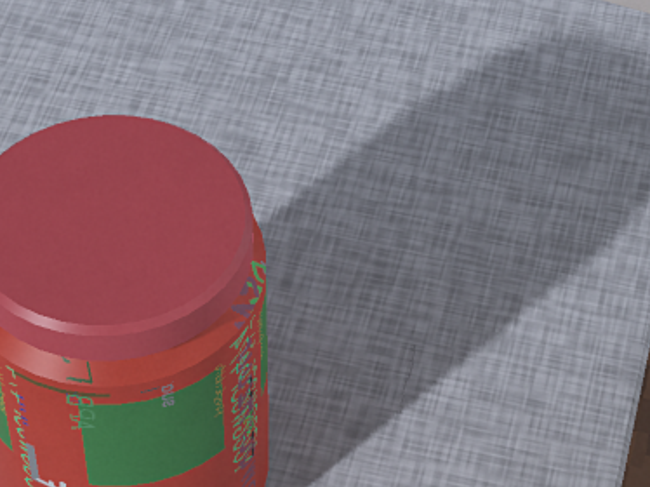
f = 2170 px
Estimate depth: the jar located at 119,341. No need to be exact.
roughly 0.58 m
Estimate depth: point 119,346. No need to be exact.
roughly 0.58 m
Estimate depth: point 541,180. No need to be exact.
roughly 0.77 m
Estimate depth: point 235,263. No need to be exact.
roughly 0.59 m
